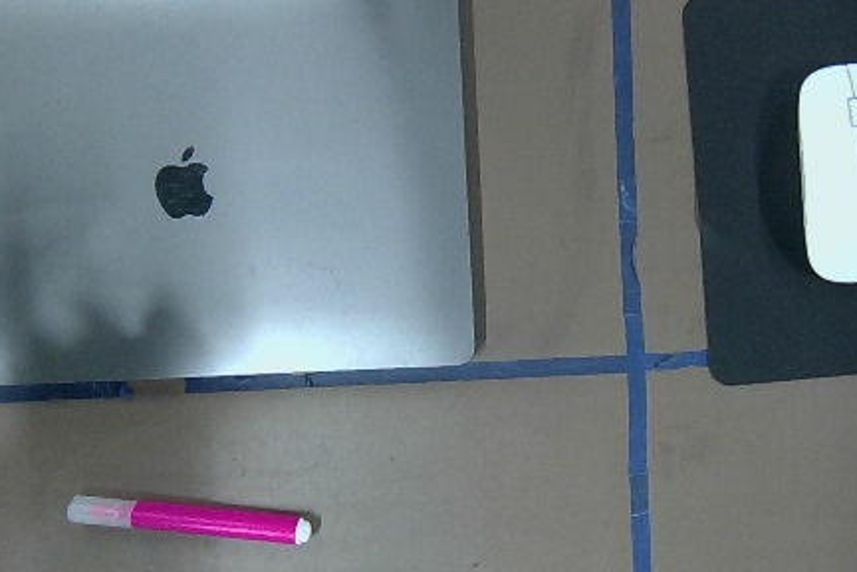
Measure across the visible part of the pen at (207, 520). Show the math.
Real size ≈ 13.5 cm
Endpoints: (68, 507), (313, 530)
Size in pixels = √((313 - 68)² + (530 - 507)²) = 246 px
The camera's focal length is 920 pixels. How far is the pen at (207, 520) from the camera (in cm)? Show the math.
Distance from the camera = focal length × real size / size in pixels = 920 × 13.5 / 246 = 50.5 cm
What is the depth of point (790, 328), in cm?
49.5
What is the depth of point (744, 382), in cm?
49.8
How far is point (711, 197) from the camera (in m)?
0.49
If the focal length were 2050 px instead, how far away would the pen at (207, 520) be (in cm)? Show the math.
Distance from the camera = focal length × real size / size in pixels = 2050 × 13.5 / 246 = 112.5 cm
